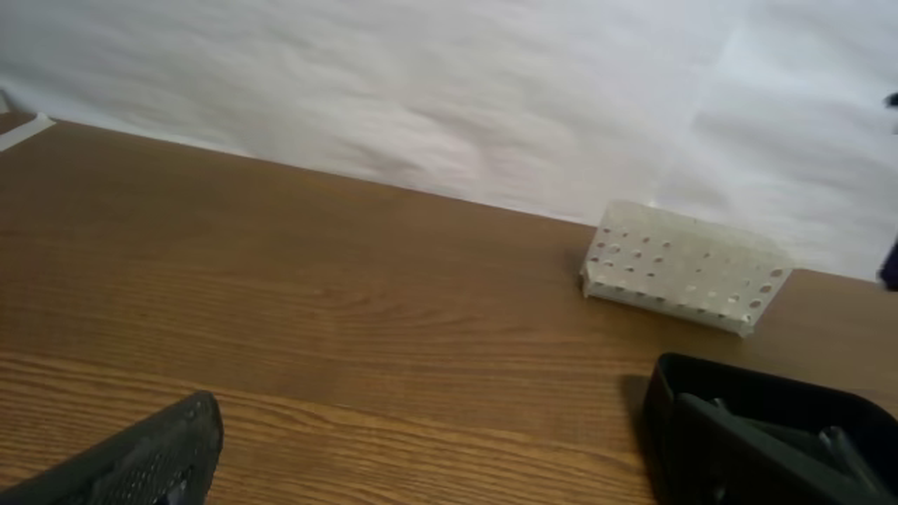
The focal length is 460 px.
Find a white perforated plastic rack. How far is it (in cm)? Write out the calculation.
Location: (678, 265)
Opposite edges: (591, 244), (776, 291)
Size in pixels = sqrt((776 - 591)^2 + (291 - 244)^2) = 191 px
Physical size ≈ 19.4 cm
Depth = focal length * physical size / size in pixels = 460 * 19.4 / 191 = 46.7 cm
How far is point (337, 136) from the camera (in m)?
0.606
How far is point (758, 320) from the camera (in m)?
0.512
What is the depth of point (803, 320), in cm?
53.1
